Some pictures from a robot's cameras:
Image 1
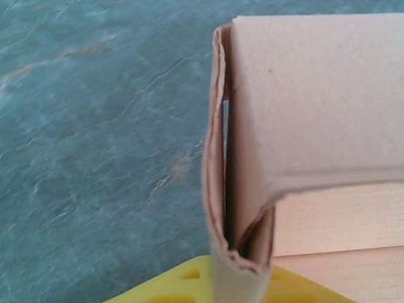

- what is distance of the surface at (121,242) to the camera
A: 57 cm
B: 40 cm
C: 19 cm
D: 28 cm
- C: 19 cm
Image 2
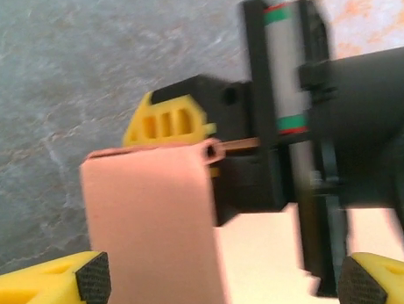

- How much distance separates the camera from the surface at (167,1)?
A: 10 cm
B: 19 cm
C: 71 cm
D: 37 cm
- D: 37 cm
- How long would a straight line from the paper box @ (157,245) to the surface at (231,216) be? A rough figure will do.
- 3 cm
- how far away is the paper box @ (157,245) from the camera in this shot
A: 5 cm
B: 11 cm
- B: 11 cm
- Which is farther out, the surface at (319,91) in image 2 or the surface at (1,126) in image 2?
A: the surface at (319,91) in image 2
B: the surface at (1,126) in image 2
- B: the surface at (1,126) in image 2
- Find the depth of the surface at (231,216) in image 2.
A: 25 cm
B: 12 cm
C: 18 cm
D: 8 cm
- B: 12 cm
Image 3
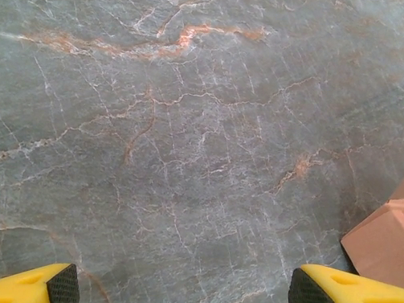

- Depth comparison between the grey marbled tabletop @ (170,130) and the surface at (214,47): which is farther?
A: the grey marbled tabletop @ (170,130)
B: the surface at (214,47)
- B: the surface at (214,47)
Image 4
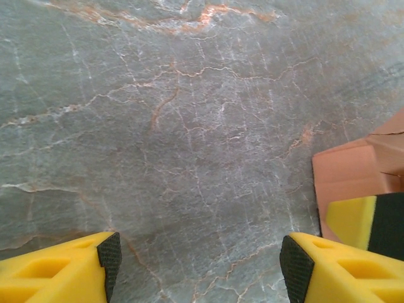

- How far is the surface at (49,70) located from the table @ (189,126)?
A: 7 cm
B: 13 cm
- A: 7 cm
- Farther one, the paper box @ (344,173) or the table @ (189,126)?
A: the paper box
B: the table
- A: the paper box
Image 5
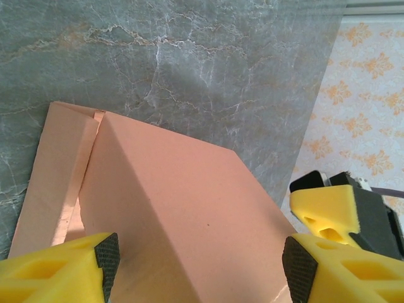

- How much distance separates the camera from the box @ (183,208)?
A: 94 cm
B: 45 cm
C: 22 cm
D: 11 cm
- D: 11 cm
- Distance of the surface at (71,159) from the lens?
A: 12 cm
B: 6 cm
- A: 12 cm
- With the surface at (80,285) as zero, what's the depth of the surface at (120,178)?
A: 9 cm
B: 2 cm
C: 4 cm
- C: 4 cm
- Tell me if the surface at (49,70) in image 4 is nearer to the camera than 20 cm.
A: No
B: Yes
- B: Yes
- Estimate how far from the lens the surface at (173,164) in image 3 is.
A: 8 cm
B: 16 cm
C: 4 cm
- B: 16 cm
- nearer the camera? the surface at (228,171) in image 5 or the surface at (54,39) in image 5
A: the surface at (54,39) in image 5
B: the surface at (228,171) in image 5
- A: the surface at (54,39) in image 5
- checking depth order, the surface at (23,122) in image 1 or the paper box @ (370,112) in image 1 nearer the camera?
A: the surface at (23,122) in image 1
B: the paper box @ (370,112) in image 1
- B: the paper box @ (370,112) in image 1
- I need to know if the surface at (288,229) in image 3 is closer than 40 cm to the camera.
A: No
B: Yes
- B: Yes
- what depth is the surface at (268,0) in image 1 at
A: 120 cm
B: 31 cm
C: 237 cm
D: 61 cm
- B: 31 cm
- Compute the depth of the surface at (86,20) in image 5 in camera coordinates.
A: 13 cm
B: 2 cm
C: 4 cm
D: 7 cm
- A: 13 cm
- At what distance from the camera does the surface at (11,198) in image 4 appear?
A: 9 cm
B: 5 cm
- A: 9 cm
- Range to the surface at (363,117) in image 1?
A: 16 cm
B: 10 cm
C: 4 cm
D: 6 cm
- D: 6 cm
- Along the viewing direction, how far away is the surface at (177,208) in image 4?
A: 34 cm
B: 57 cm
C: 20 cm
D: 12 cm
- D: 12 cm
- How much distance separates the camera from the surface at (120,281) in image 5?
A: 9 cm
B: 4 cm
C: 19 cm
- A: 9 cm
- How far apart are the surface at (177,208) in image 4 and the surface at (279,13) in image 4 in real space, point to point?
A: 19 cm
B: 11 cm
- A: 19 cm
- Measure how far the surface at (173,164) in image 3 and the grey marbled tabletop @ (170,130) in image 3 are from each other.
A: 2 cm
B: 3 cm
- A: 2 cm
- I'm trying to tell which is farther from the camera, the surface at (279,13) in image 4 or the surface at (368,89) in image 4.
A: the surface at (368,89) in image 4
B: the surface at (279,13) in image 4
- A: the surface at (368,89) in image 4
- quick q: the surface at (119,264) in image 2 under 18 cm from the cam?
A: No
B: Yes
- B: Yes
